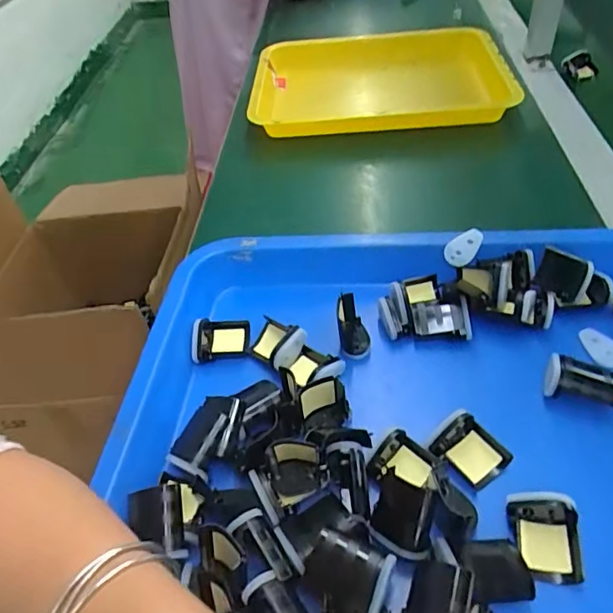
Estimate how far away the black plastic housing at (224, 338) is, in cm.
41.0
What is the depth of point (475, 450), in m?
0.312
